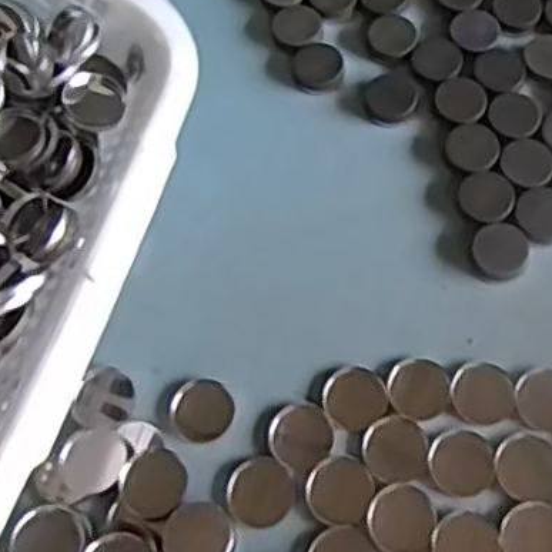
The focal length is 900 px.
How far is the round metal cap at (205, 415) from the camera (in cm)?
48.6
